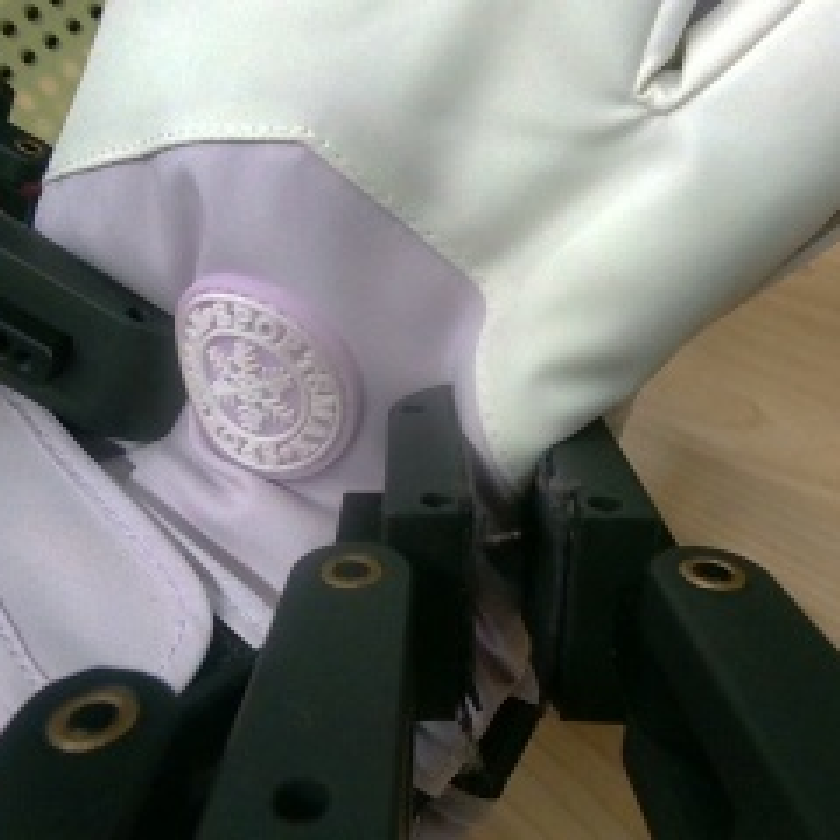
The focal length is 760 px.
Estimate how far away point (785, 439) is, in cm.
23.0
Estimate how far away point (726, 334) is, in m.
0.256
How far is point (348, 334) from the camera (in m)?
0.098
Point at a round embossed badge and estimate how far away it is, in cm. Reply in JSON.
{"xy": [271, 376], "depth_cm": 10.1}
